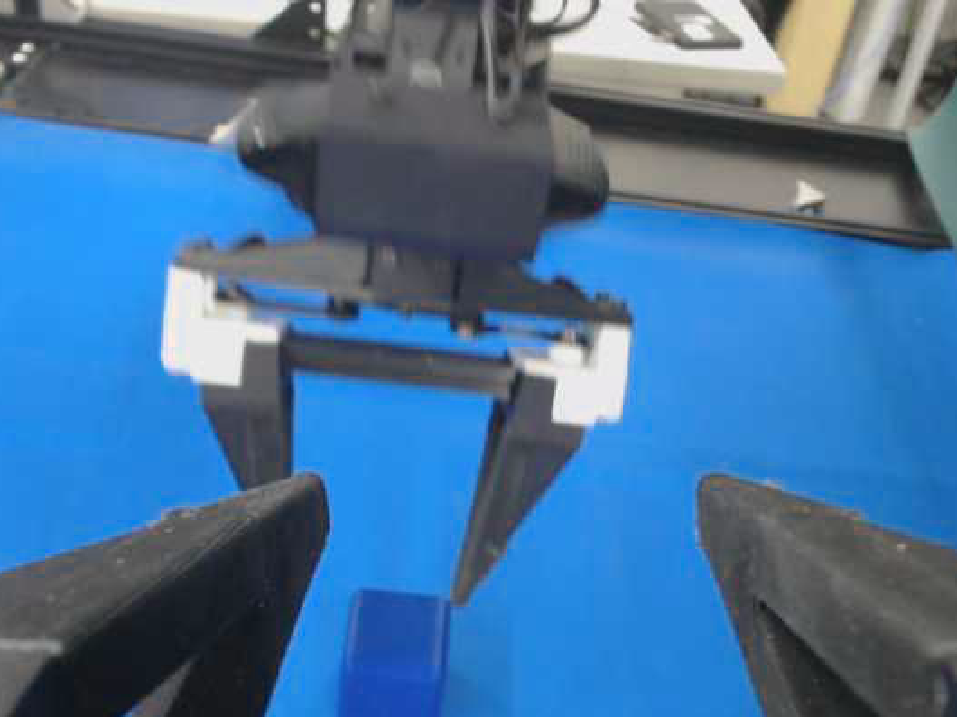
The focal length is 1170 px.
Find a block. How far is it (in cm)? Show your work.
Pixel: (394, 663)
Edges: (343, 658), (445, 670)
Size in pixels = sqrt((445 - 343)^2 + (670 - 658)^2) = 103 px
Physical size: about 3.7 cm
Depth = focal length * physical size / size in pixels = 1170 * 3.7 / 103 = 42.0 cm
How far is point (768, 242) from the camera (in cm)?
79.9
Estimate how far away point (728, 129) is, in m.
0.925
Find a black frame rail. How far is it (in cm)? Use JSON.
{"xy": [735, 172], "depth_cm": 87.6}
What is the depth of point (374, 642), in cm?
43.1
